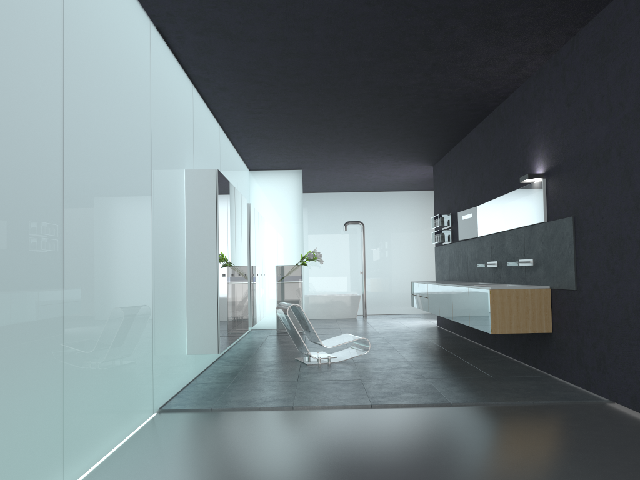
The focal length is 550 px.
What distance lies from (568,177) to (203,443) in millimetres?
4717

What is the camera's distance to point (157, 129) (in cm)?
555

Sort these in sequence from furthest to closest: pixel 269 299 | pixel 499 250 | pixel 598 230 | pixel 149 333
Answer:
pixel 269 299
pixel 499 250
pixel 598 230
pixel 149 333

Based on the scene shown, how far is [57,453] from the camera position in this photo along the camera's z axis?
329cm

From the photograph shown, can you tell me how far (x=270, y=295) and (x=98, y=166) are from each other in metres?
9.22

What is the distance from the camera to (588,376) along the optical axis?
579 centimetres

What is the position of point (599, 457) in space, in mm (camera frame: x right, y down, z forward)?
(1933, 1421, 3839)

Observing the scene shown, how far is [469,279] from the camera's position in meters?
10.2

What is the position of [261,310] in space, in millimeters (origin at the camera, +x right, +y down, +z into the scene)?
(-1216, 1211, 11529)

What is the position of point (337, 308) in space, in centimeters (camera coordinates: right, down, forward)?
(50, 160, 1571)

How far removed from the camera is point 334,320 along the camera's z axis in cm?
1526

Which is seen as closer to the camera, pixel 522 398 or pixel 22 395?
pixel 22 395

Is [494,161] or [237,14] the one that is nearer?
[237,14]

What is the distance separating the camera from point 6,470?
276 centimetres

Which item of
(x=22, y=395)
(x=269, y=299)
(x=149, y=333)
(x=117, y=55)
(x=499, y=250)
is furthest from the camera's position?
(x=269, y=299)

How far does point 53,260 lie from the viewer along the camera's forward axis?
329 cm

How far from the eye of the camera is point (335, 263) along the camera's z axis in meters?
16.9

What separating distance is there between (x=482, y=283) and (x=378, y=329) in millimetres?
4025

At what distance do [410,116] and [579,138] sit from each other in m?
3.42

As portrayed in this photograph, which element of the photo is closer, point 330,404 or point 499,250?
point 330,404

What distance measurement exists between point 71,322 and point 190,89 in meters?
4.33

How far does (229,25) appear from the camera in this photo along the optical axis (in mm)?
5537

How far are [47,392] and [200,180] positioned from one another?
3846 millimetres
